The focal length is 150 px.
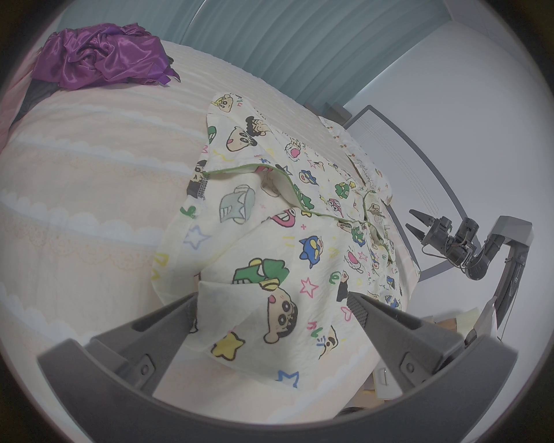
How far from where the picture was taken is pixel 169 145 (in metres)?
0.136

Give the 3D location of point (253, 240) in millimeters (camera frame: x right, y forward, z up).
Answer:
(-20, 131, -17)

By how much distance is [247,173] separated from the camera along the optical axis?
0.526 feet

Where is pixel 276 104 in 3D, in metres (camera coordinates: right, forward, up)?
(0.003, 0.537, 0.502)

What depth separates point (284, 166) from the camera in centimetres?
23.6

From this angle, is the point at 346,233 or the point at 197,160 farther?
the point at 346,233

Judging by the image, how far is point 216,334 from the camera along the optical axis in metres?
0.078

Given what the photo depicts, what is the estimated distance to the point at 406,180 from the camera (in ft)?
2.732

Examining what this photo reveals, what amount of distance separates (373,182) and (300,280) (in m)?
0.757

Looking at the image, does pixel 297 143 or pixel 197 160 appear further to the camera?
pixel 297 143

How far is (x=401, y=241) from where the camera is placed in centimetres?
74.0

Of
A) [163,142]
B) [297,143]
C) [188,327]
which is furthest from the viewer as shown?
[297,143]

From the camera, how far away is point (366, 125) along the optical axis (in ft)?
3.567

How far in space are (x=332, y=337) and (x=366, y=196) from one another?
449 millimetres

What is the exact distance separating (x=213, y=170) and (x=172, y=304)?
12.4cm

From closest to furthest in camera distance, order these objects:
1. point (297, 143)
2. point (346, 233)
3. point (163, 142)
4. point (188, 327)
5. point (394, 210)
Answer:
point (188, 327), point (163, 142), point (346, 233), point (297, 143), point (394, 210)

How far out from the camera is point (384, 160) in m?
0.961

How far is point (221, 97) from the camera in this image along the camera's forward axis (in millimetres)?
236

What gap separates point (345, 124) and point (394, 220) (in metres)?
1.063

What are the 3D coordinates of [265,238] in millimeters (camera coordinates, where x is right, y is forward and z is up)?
(-11, 140, -15)

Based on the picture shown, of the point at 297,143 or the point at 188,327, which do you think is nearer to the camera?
the point at 188,327

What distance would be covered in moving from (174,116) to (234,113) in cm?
11.7

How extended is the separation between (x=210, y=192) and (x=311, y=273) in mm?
136
